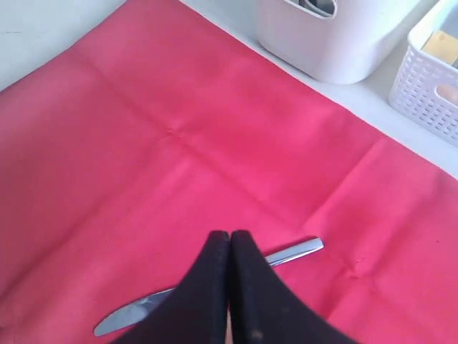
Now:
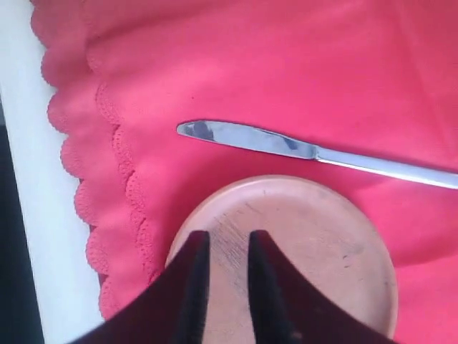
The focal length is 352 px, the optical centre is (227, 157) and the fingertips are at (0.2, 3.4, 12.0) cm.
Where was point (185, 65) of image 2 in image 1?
[80, 276]
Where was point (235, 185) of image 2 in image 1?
out of view
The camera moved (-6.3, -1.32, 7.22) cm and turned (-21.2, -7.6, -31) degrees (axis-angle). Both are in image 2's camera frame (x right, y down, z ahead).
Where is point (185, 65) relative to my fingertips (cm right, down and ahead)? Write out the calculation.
Match in image 1: (80, 276)
Lens distortion: small
With the camera's turn undone = (80, 276) rotated by (21.2, 7.6, 31) degrees = (129, 71)
Shift in x = 129 − 185 = -56 px
Pixels from centre = 129 − 227 = -98 px
Depth = (focal length × move right − pixels from centre × move ahead) / shift = (352 × (-6.3) − (-98) × 7.22) / (-56) = (-2217.6 − (-707.56)) / (-56) = -1510.04 / (-56) = 27.0 cm
Right of the camera = (x − centre x) × depth / focal length = (185 − 227) × 27.0 / 352 = -3.2 cm
Down from the camera = (y − centre y) × depth / focal length = (65 − 157) × 27.0 / 352 = -7.1 cm
Offset = (right, down, depth) − fingertips = (-3.2, -7.1, 27.0) − (0.2, 3.4, 12.0) = (-3.4, -10.5, 15.0) cm
If I closed now, would that point be between the fingertips? no
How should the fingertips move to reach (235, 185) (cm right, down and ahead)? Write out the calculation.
Match in image 1: out of view, so can't triangulate
Depth by eye ≈ 23.5 cm
Right of the camera = (x − centre x) × depth / focal length = (235 − 227) × 23.5 / 352 = 0.5 cm
Down from the camera = (y − centre y) × depth / focal length = (185 − 157) × 23.5 / 352 = 1.9 cm
Offset = (right, down, depth) − fingertips = (0.5, 1.9, 23.5) − (0.2, 3.4, 12.0) = (0.3, -1.5, 11.5) cm
If I closed now, would that point be between the fingertips? no
